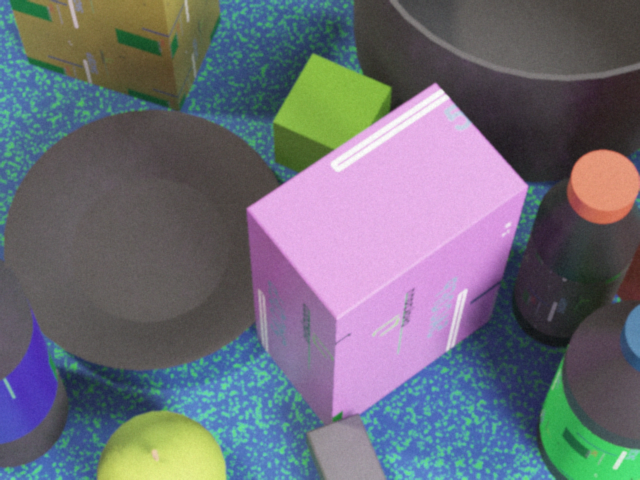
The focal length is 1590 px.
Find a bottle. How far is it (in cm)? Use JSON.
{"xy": [578, 248], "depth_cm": 72.7}
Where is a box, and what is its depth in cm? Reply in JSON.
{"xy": [382, 254], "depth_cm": 67.4}
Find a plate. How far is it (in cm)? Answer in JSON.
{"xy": [139, 238], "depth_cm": 84.6}
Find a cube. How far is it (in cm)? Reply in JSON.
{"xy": [325, 112], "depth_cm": 83.0}
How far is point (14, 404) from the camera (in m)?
0.726
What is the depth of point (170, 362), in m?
0.799
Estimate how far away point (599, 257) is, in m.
0.729
